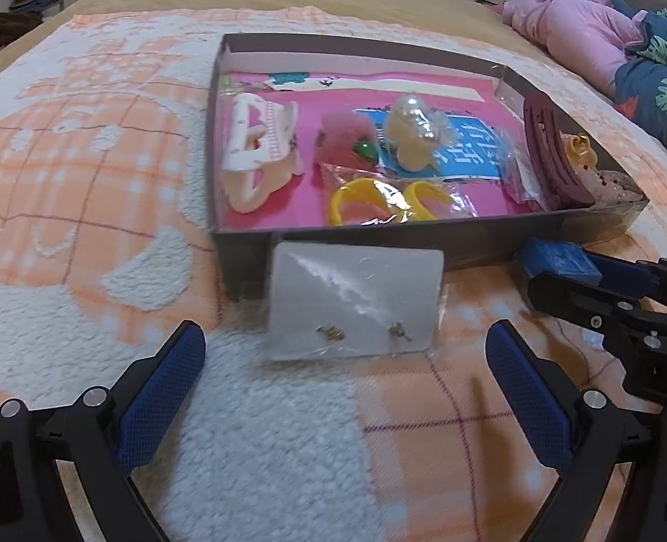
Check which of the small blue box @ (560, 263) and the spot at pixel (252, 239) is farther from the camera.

small blue box @ (560, 263)

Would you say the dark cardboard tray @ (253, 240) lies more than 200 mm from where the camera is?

no

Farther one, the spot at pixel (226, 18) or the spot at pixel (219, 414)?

spot at pixel (226, 18)

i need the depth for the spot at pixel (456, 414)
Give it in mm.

113

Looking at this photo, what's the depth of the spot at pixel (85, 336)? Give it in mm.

108

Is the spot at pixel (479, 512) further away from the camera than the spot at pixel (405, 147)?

no

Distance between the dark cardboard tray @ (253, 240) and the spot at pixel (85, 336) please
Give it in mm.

80

